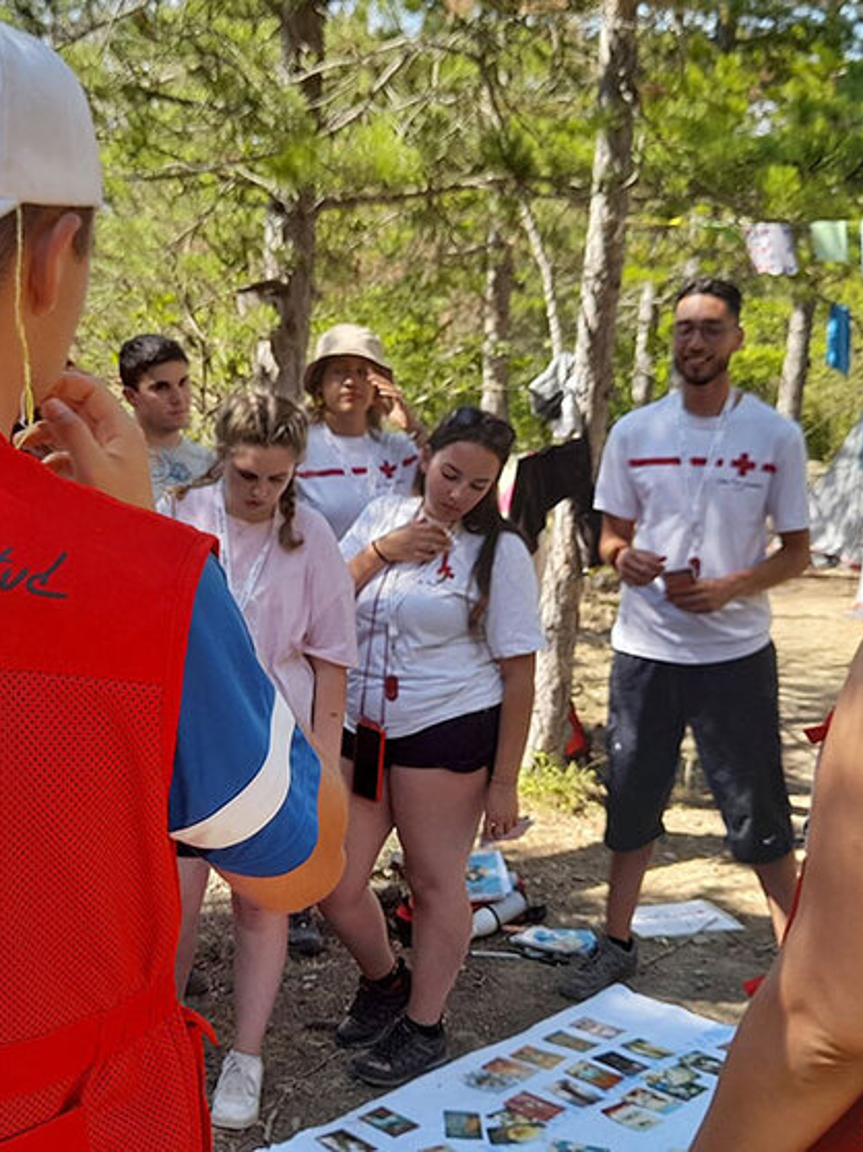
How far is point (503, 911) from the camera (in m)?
4.48
